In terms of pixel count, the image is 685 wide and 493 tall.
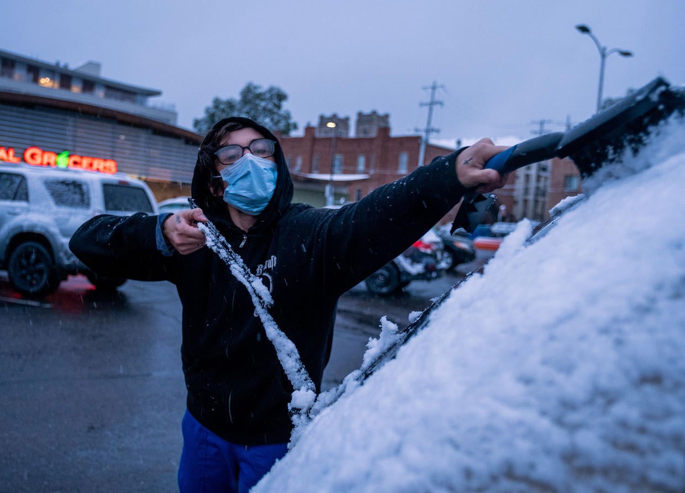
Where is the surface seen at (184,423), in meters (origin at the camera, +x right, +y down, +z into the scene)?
(-0.61, 0.68, 1.96)

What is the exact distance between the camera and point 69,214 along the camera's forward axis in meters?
7.91

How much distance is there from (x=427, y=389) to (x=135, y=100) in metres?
66.0

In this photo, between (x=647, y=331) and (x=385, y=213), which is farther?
(x=385, y=213)

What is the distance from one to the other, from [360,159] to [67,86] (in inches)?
1344

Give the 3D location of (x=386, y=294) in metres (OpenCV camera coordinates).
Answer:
(0.87, 0.96, 10.11)

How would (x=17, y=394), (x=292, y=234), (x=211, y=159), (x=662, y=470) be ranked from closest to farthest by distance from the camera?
1. (x=662, y=470)
2. (x=292, y=234)
3. (x=211, y=159)
4. (x=17, y=394)

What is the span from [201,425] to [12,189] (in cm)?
778

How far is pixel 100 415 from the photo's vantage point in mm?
3932

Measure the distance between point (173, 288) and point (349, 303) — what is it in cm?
352

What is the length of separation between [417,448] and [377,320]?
7.36m

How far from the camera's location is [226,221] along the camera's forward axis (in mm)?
2008

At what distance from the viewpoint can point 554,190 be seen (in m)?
37.3

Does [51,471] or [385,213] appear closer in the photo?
[385,213]

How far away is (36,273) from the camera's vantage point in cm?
773

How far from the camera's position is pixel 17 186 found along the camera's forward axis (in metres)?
7.90

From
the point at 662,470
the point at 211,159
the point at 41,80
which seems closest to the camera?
the point at 662,470

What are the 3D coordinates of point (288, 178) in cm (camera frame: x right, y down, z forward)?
(-23, -30, 221)

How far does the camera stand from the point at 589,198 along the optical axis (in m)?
0.87

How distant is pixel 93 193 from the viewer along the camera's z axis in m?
8.09

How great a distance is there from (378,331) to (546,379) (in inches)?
259

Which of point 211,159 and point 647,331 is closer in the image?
point 647,331

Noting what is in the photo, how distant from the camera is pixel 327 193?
35.8 m
